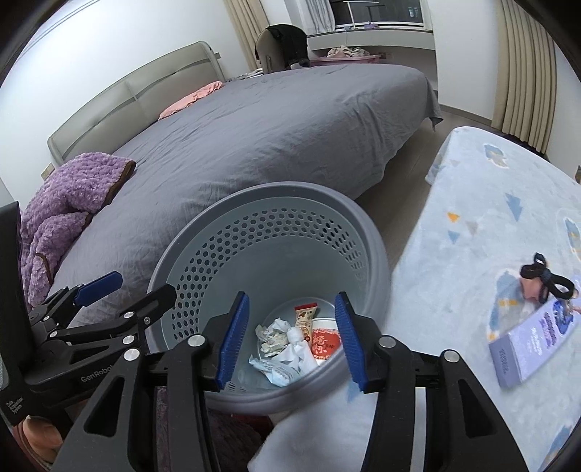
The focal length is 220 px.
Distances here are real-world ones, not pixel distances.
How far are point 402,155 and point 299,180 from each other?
3.077ft

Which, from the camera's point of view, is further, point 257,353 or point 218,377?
point 257,353

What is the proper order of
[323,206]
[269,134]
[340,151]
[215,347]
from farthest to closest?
[340,151], [269,134], [323,206], [215,347]

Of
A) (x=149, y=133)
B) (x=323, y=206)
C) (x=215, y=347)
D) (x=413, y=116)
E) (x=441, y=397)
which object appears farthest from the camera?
(x=149, y=133)

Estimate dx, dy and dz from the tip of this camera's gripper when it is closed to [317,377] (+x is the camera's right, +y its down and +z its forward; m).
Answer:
(0.016, 0.049, 0.000)

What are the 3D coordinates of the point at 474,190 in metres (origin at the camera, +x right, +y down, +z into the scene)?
(0.241, -0.076, 0.215)

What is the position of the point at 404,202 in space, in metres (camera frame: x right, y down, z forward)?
(0.476, -0.192, 0.851)

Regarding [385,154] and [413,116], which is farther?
[413,116]

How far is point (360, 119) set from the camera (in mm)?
494

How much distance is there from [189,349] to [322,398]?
11.4 centimetres

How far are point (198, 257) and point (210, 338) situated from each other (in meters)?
0.239

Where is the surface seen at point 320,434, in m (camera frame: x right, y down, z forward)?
(0.020, 0.134, 0.118)

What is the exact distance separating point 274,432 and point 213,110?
3.385ft

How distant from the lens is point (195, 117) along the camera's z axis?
818mm

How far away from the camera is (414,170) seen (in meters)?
0.961

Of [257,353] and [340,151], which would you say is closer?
[257,353]

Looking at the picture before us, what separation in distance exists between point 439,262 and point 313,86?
69.7cm

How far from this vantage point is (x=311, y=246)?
1.088 feet

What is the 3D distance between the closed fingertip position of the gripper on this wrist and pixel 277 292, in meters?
0.300

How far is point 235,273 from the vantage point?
355 millimetres

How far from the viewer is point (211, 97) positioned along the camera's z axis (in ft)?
4.040

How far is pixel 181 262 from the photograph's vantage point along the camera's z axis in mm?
277

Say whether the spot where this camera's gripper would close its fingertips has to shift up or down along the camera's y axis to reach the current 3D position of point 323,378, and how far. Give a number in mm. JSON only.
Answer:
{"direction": "down", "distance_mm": 50}

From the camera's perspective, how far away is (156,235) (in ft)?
1.003

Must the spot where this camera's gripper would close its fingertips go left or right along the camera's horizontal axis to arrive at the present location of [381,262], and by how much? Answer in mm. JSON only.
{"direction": "right", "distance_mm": 71}

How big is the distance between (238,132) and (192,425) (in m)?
0.511

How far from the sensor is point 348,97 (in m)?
0.477
